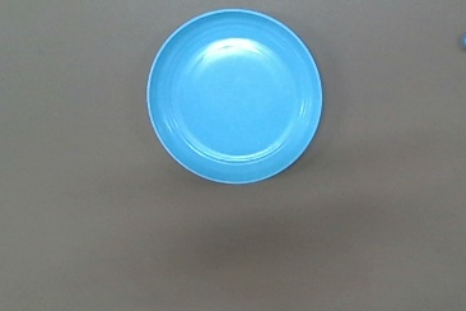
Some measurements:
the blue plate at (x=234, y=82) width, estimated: 0.196 metres
